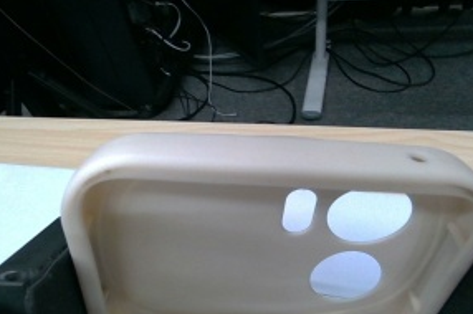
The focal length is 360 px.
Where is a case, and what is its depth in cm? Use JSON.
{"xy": [275, 252], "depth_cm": 7.7}
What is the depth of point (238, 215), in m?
0.072
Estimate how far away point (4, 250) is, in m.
0.308
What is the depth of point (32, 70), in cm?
125.5
